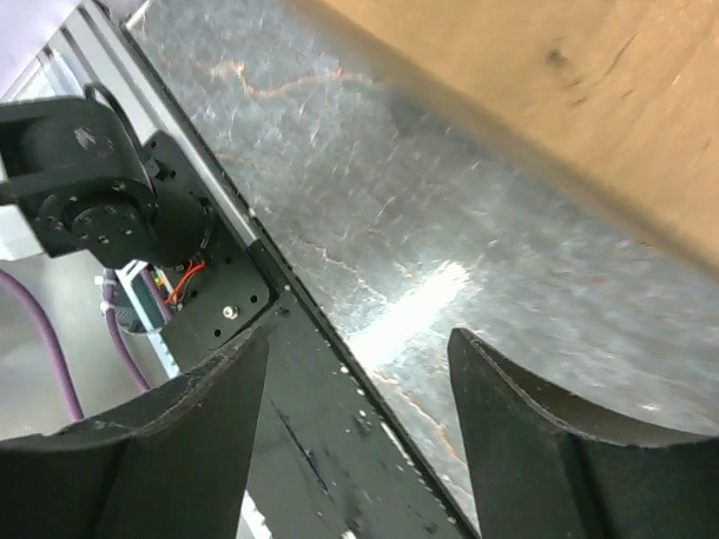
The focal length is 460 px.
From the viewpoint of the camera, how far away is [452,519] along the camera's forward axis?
0.914 ft

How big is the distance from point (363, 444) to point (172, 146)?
294mm

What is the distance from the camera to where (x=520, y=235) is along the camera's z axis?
291mm

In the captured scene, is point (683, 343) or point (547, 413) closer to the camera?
point (547, 413)

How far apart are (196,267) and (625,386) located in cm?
30.4

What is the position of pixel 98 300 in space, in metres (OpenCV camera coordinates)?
(-0.237, 0.028, 0.417)

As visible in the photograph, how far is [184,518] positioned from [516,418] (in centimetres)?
6.3

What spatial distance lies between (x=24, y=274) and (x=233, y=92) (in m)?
0.28

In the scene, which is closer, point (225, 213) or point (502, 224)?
point (502, 224)

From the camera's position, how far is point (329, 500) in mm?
306

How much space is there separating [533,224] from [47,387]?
1.452 feet

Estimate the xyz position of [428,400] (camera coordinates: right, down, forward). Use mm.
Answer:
(45, 85, 296)

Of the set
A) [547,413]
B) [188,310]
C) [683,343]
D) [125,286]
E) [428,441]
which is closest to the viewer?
[547,413]

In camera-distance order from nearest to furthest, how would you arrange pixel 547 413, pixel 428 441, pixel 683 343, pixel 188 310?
pixel 547 413 < pixel 683 343 < pixel 428 441 < pixel 188 310

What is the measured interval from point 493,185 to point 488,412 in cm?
22.4

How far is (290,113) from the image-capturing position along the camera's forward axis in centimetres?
37.2

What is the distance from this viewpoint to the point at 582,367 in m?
0.27

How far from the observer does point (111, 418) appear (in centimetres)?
8.0

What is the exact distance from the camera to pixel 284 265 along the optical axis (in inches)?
13.87

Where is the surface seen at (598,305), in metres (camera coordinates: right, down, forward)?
(0.140, 0.021, 0.268)

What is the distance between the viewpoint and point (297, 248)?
0.35m

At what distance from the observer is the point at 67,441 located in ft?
0.21

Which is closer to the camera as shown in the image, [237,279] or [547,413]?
[547,413]
